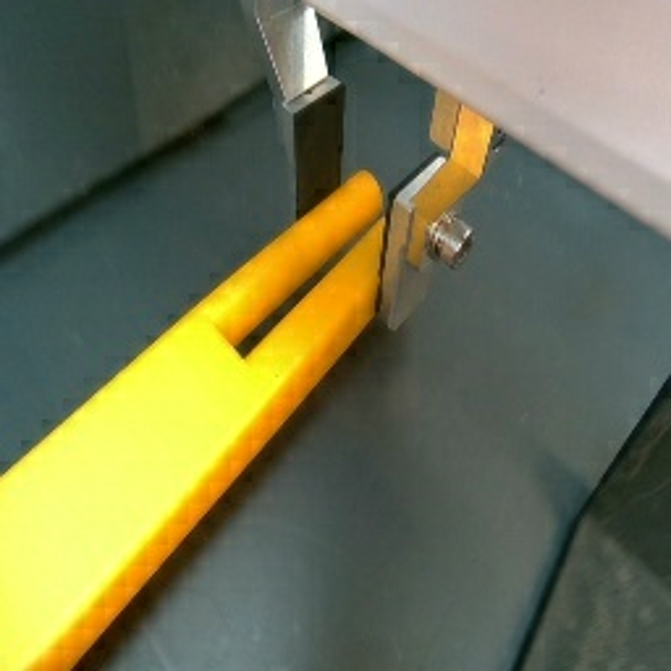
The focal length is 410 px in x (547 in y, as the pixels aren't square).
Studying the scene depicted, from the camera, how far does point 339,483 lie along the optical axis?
0.425 ft

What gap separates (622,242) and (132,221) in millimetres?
221

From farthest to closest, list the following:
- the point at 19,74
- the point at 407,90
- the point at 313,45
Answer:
the point at 407,90
the point at 19,74
the point at 313,45

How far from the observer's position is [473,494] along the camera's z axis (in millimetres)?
129

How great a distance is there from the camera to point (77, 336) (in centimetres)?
15.3

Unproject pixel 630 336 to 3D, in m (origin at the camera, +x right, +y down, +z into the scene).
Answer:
(0.119, 0.000, 0.159)

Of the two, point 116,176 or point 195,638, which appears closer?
point 195,638

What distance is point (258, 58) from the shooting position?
0.223 metres

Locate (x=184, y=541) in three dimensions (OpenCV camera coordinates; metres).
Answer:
(-0.042, 0.045, 0.120)

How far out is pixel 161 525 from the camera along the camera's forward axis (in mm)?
99

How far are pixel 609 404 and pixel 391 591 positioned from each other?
0.310ft

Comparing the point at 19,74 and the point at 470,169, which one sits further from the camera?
the point at 19,74

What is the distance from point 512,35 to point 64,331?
0.528ft

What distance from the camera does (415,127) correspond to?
222mm

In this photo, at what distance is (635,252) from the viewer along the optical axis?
18.2cm

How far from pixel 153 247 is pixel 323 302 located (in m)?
0.088

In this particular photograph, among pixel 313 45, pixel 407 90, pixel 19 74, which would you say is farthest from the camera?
pixel 407 90

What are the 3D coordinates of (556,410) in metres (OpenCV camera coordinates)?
(0.081, 0.019, 0.144)

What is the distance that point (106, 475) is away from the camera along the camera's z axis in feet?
0.332

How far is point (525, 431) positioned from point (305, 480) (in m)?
0.076

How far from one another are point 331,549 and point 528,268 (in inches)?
4.81

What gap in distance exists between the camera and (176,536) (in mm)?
105
